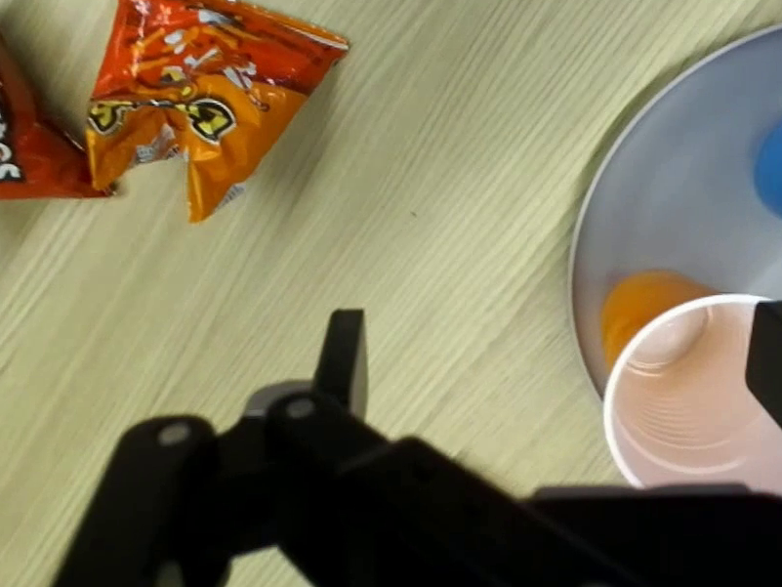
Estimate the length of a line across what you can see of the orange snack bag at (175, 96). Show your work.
Real size ≈ 9.6 cm
Edges: (99, 71), (282, 133)
Apparent size = √((282 − 99)² + (133 − 71)²) = 193 px
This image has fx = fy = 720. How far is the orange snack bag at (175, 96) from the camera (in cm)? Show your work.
Distance = focal length × real size ÷ apparent size = 720 × 9.6 ÷ 193 = 35.8 cm
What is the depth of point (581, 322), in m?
0.40
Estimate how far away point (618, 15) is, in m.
0.36
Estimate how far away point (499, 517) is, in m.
0.08
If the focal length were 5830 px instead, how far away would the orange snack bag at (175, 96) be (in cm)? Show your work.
Distance = focal length × real size ÷ apparent size = 5830 × 9.6 ÷ 193 = 290.0 cm
